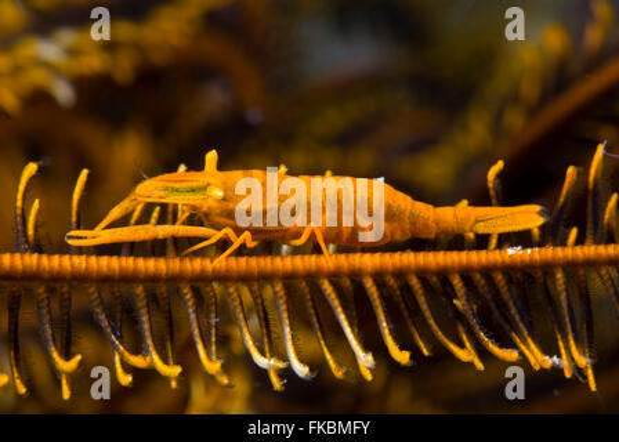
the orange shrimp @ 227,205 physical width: 0.3 cm
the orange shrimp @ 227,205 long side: 2.3 cm
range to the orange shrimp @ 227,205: 4.0 cm
